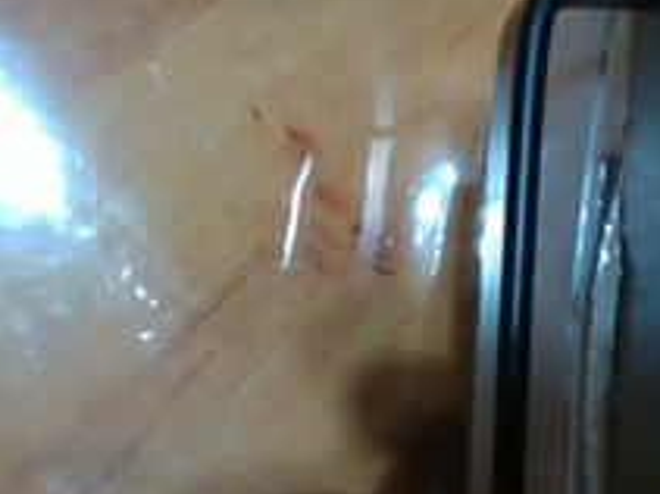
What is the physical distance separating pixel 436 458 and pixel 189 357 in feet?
0.250

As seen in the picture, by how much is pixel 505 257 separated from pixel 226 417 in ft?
0.556

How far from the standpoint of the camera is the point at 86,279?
39.4 cm

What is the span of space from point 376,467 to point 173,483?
0.058m

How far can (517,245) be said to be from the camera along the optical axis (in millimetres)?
245

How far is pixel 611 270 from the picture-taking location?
27.4cm

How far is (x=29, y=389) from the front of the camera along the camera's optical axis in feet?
1.284

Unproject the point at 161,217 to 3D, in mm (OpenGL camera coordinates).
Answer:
(-48, 8, -397)

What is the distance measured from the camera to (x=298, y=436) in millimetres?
402

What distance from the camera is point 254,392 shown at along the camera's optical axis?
1.314 ft

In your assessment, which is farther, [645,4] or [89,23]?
[89,23]

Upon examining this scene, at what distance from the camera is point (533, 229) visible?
0.802ft

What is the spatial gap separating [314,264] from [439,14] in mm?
80

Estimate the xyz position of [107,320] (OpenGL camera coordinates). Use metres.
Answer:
(-0.062, -0.021, -0.395)

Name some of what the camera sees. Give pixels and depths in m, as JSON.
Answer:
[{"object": "handle", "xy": [523, 239], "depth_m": 0.245}]

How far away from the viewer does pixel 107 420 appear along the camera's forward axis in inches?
15.53

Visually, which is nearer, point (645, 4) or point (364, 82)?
point (645, 4)
